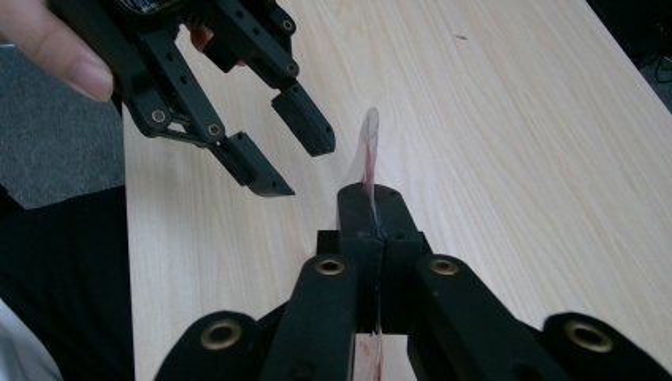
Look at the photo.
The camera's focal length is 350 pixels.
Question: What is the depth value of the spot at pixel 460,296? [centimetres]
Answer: I'd say 6 cm.

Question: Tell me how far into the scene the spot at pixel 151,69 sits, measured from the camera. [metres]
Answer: 0.14 m from the camera.

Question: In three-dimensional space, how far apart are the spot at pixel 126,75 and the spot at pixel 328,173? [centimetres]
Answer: ~20 cm

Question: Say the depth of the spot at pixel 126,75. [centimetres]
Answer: That's 13 cm.

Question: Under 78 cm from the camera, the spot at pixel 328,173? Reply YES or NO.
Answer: YES

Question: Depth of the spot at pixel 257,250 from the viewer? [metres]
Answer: Estimated at 0.28 m.

